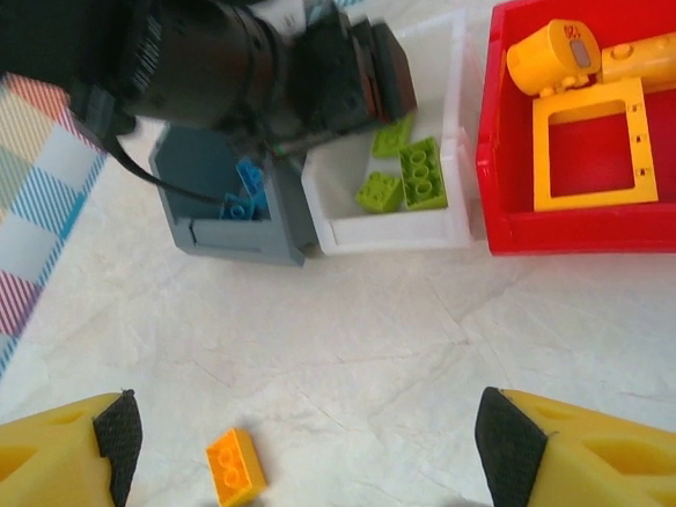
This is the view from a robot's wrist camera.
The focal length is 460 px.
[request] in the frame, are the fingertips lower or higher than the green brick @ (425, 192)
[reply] lower
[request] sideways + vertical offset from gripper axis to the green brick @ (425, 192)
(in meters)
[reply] 0.095 to the right / 0.049 down
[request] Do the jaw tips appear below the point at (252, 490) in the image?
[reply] no
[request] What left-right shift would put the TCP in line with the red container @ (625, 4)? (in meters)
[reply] 0.211 to the right
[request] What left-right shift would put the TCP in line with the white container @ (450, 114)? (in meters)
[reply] 0.100 to the right
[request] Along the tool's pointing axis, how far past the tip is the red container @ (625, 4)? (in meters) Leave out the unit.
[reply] 0.269
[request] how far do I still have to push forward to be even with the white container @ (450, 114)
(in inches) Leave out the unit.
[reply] 9.8
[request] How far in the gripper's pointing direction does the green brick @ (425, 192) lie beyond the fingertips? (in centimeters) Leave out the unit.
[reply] 26.9
